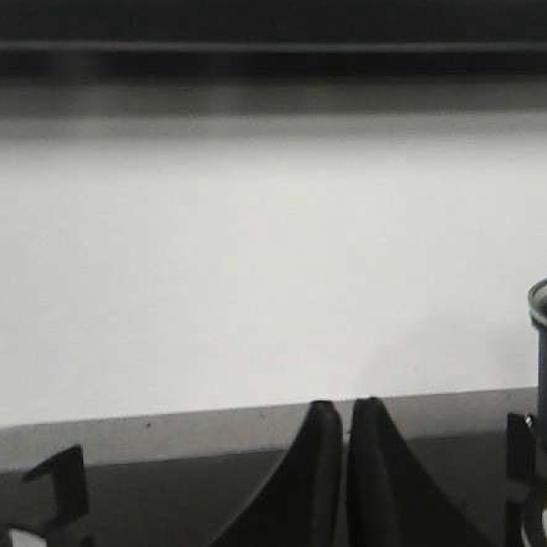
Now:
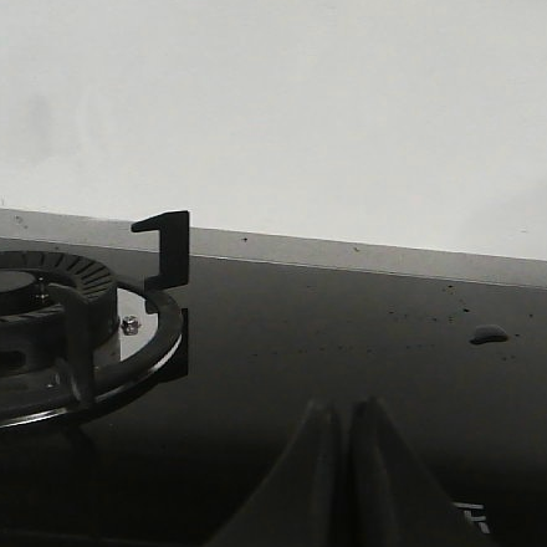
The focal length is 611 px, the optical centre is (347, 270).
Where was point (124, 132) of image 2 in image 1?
[12, 339]
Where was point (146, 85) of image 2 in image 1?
[30, 292]
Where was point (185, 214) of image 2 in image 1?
[78, 452]
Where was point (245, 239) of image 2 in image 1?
[149, 425]
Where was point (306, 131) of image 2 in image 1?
[197, 311]
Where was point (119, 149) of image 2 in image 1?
[8, 357]
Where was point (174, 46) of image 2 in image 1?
[56, 253]
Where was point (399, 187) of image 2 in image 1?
[295, 348]
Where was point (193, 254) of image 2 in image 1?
[95, 458]
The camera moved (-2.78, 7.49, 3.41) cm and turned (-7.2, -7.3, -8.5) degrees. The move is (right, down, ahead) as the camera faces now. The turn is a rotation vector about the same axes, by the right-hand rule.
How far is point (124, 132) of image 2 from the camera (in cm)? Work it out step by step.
Same point in image 1: (12, 339)
Lens distortion: small
Corrected for the turn = (12, 339) rotated by (7.2, 7.3, 8.5) degrees = (107, 219)
Shift in y = 219 - 132 = 87 px
Pixels from centre = 219 - 270 = -51 px
Depth = (focal length × move down - pixels from centre × move ahead) / shift = (611 × 7.49 - (-51) × 3.41) / 87 = (4576.39 - (-173.91)) / 87 = 4750.3 / 87 = 54.6 cm
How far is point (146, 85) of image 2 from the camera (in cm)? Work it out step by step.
Same point in image 1: (30, 292)
Lens distortion: small
Corrected for the turn = (30, 292) rotated by (7.2, 7.3, 8.5) degrees = (127, 177)
Shift in y = 177 - 85 = 92 px
Pixels from centre = 177 - 270 = -93 px
Depth = (focal length × move down - pixels from centre × move ahead) / shift = (611 × 7.49 - (-93) × 3.41) / 92 = (4576.39 - (-317.13)) / 92 = 4893.52 / 92 = 53.2 cm
